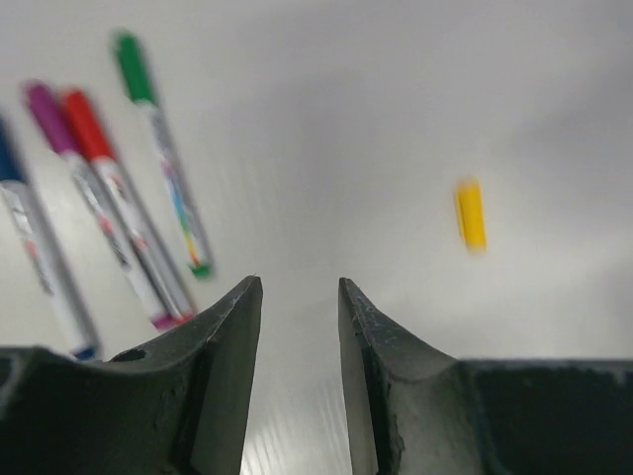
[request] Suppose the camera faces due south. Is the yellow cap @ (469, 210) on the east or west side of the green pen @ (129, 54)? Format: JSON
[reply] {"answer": "west"}
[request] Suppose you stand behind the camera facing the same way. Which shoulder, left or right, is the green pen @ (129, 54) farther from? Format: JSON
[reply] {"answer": "right"}
